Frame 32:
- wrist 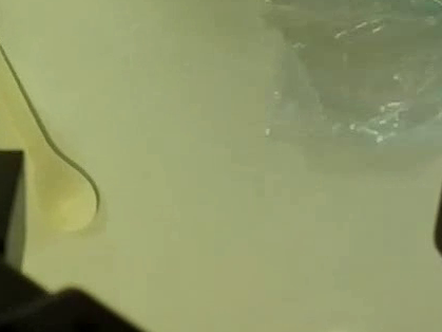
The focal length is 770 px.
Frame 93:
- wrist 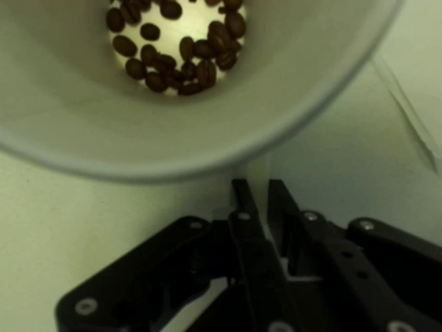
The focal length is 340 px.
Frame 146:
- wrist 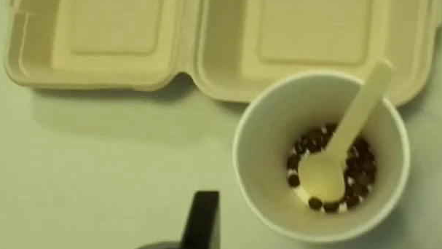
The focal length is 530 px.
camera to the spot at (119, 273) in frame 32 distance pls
50.4 cm.

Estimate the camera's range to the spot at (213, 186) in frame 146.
Somewhere near 39.4 cm.

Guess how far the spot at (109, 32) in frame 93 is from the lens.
Depth: 14.7 cm.

